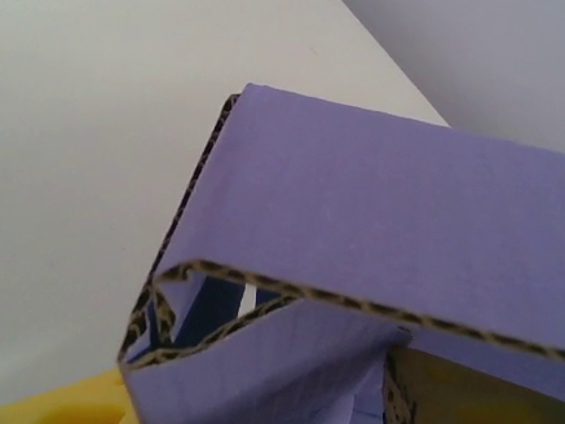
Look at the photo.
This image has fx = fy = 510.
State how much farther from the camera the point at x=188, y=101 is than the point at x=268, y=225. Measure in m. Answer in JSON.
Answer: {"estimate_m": 0.299}
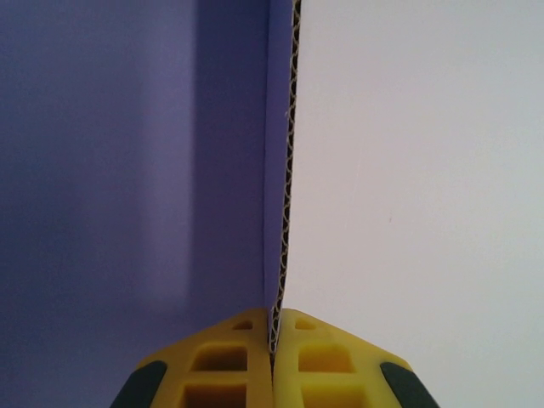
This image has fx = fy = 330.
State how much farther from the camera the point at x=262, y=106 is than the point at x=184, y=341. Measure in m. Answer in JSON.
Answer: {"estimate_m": 0.024}
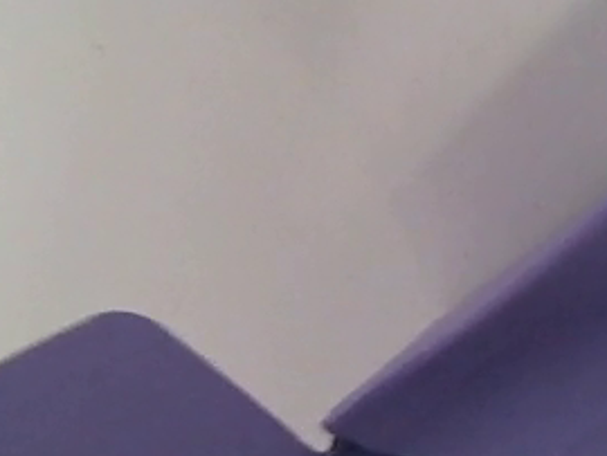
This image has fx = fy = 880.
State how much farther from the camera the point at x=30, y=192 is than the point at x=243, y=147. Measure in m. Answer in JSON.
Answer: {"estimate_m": 0.051}
